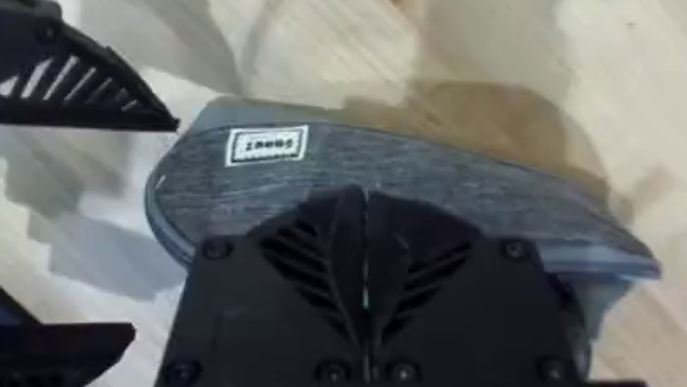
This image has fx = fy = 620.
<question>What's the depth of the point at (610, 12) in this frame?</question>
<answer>Around 279 millimeters.</answer>
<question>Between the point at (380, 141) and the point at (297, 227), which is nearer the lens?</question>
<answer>The point at (297, 227) sits closer.</answer>
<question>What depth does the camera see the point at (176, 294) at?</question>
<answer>370 millimeters from the camera.</answer>
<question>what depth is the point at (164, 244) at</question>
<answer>The camera is 265 millimeters from the point at (164, 244).</answer>
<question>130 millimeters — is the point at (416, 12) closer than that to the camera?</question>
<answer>No.</answer>
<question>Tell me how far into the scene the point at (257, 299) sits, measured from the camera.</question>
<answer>That's 135 millimeters.</answer>
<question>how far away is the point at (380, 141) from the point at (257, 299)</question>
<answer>roughly 152 millimeters</answer>
